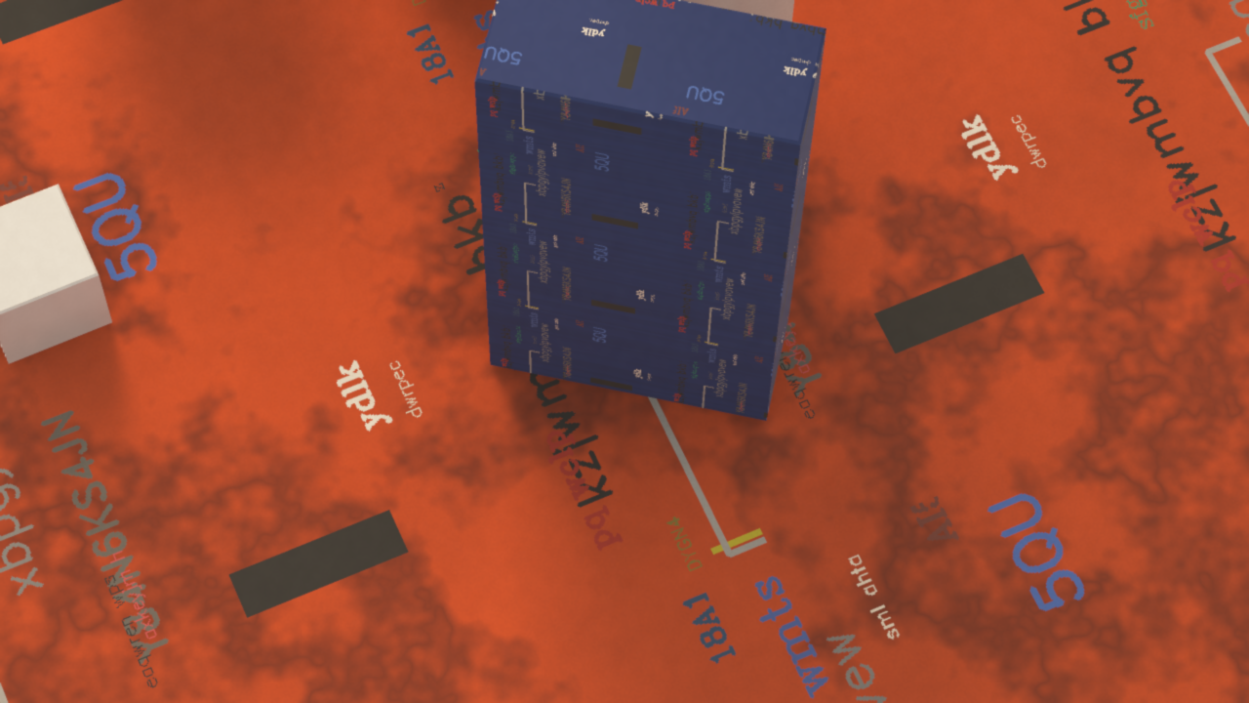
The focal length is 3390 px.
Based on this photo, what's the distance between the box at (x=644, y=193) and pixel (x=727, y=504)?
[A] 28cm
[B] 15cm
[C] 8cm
B
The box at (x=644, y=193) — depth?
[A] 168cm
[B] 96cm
B
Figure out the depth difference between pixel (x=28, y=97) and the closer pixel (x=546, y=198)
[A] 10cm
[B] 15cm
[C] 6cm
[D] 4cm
B
